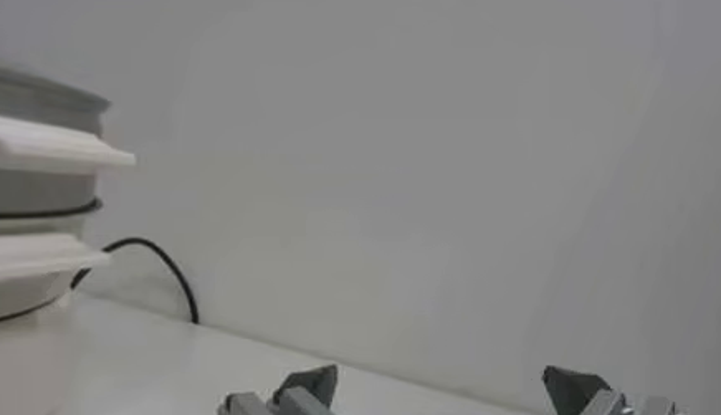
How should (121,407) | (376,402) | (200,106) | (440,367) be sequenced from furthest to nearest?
(200,106) > (440,367) > (376,402) > (121,407)

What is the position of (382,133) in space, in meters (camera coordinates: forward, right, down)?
(0.566, 0.025, -0.076)

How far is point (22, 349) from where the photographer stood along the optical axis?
12.87 inches

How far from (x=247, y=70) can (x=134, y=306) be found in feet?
1.000

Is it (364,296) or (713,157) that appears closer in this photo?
(713,157)

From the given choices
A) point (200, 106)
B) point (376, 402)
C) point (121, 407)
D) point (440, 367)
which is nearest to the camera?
point (121, 407)

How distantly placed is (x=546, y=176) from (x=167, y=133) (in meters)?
0.425

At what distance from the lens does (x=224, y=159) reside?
24.73 inches

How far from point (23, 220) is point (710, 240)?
0.516 metres

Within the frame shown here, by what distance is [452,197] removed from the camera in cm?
54.1

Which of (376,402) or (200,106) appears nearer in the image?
(376,402)

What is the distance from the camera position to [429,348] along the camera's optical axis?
55.0 centimetres

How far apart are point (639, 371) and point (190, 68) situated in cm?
57.1

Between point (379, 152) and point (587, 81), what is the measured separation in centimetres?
21.4

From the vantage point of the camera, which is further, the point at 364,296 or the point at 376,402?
the point at 364,296

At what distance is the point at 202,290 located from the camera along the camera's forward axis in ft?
2.094

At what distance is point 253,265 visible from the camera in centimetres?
61.6

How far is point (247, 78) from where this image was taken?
2.029ft

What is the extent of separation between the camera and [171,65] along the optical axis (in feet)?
2.131

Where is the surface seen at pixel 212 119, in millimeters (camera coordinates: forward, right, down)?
(633, -163, -96)

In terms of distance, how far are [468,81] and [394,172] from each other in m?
0.116

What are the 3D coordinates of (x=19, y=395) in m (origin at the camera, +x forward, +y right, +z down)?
(0.331, -0.200, 0.111)

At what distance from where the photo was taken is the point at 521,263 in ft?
1.697
